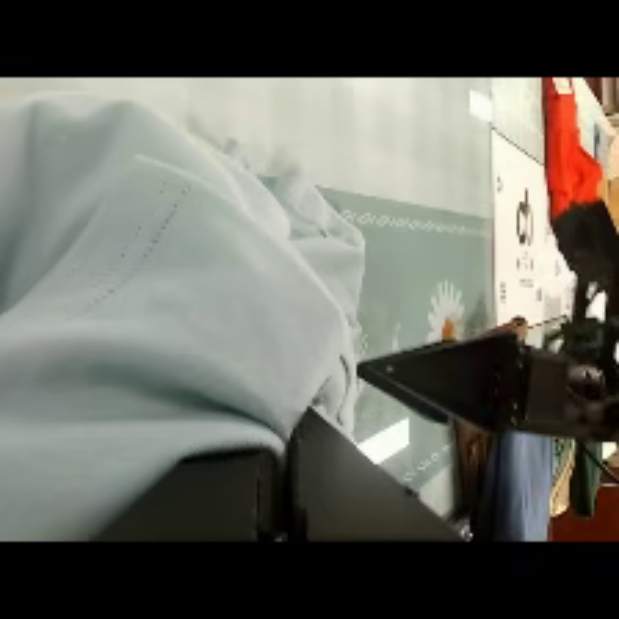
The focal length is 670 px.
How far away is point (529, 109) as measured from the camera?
98.2 centimetres

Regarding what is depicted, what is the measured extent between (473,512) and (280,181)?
0.423 m

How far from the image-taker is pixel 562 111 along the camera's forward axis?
1102 mm

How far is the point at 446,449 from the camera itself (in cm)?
66.1

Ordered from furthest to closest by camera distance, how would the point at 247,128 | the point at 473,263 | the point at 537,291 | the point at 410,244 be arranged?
the point at 537,291 > the point at 473,263 > the point at 410,244 > the point at 247,128

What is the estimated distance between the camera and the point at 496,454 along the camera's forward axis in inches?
25.83

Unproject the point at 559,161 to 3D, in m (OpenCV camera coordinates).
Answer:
(0.445, -0.261, 1.091)

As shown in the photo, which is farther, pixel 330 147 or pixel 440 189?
pixel 440 189

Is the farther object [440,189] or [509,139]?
[509,139]

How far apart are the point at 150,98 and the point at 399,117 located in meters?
0.317

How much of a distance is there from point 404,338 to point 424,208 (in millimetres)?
135

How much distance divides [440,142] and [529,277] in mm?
373

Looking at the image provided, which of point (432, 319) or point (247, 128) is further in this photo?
point (432, 319)

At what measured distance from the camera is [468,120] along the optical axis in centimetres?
75.2

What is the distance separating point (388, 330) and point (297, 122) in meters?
0.199

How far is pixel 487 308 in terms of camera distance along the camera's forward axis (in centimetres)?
80.5

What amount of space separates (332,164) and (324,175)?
0.016m

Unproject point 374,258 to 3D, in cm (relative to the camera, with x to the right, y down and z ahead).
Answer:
(7.0, -5.0, 53.9)

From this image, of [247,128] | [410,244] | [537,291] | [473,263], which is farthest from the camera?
[537,291]

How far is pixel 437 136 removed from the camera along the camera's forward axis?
2.198 ft

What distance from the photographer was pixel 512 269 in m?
0.896

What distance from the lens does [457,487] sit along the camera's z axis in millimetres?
674

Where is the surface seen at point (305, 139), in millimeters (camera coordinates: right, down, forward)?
(11, -123, 450)
